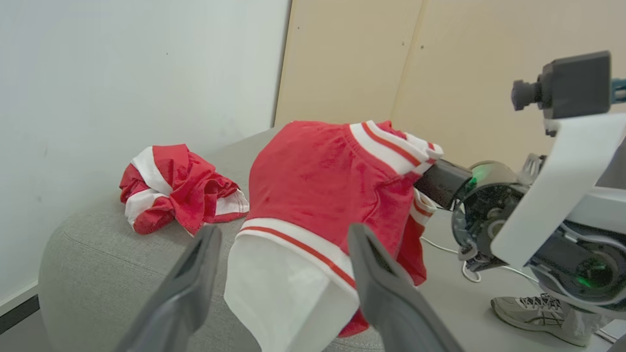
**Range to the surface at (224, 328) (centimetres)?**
The distance between the lens and the surface at (224, 328) is 34.0 centimetres.

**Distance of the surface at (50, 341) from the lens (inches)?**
From the lens, the surface at (50, 341) is about 16.8 inches away.

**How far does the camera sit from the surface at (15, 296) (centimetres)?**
From the viewpoint of this photo, the surface at (15, 296) is 54.4 centimetres away.

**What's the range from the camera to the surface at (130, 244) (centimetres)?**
Along the camera's viewing axis, the surface at (130, 244) is 39.2 centimetres out.

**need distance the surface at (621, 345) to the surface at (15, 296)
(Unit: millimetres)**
The straight-line distance between the surface at (621, 345) and the surface at (15, 296) is 1255 millimetres.

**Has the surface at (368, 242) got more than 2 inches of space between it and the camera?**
Yes.

